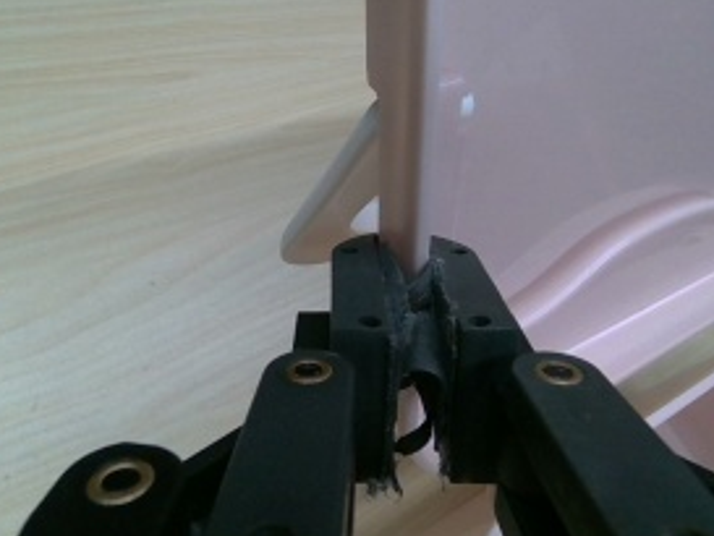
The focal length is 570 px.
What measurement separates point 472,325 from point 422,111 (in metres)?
0.04

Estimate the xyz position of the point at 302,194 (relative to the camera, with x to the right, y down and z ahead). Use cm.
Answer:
(-3.1, -4.2, 32.3)

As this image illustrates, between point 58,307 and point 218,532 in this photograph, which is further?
point 58,307

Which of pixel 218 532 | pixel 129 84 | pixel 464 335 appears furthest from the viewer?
pixel 129 84

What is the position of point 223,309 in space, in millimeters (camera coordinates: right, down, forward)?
(-64, 20, 273)

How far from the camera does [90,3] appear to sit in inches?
13.87

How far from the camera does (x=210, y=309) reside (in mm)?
271

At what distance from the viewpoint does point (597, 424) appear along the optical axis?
6.4cm

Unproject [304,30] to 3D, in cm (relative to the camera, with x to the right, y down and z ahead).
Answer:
(-3.7, -16.9, 39.9)

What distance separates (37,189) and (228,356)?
0.13 metres

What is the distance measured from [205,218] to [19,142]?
4.03 inches

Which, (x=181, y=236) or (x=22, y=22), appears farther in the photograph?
(x=22, y=22)

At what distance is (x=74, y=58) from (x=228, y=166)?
0.11m

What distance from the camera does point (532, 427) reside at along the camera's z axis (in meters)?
0.07

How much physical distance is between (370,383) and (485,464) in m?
0.02

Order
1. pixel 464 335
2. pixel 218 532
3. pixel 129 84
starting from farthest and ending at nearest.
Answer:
pixel 129 84
pixel 464 335
pixel 218 532

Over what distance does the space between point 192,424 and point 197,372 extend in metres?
0.02

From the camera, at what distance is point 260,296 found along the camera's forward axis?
0.925 feet

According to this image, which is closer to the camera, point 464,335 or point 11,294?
point 464,335

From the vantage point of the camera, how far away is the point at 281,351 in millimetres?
271

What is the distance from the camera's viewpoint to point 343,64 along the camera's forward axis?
0.39 m

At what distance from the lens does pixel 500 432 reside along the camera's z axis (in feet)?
0.27

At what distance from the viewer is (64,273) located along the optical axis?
260mm
